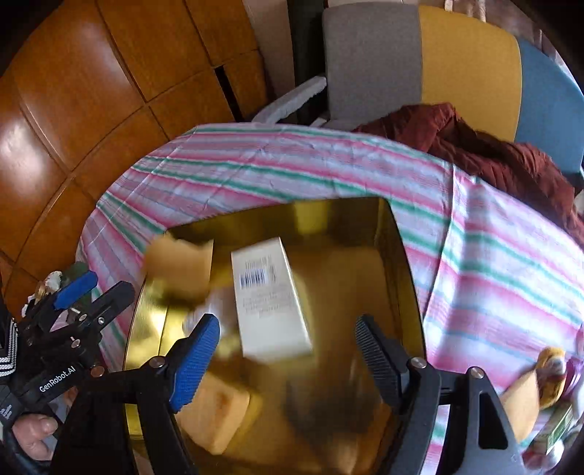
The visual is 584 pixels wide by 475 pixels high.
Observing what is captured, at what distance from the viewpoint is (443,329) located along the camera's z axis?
0.17 metres

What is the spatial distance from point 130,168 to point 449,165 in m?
0.88

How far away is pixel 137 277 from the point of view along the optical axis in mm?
312

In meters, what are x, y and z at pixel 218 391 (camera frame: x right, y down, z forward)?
(-0.057, 0.114, 0.157)

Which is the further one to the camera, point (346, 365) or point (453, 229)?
point (453, 229)

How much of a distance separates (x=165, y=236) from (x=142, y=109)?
745 mm

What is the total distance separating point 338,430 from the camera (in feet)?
0.49

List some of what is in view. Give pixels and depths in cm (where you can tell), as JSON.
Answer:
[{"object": "gold tray", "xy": [401, 255], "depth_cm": 16.9}, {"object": "striped tablecloth", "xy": [492, 263]}]

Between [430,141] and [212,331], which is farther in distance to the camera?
[430,141]

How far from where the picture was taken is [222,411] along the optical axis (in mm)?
149

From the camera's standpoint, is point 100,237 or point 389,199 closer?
point 389,199

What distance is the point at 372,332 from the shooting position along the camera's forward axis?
94 millimetres

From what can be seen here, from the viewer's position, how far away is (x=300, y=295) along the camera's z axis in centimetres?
22.9

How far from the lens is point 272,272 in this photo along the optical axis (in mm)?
192

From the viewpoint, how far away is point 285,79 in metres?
1.01

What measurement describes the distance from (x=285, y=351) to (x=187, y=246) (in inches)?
6.34

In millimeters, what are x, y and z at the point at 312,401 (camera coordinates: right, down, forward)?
(23, 132, 171)

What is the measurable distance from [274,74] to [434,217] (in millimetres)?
1302
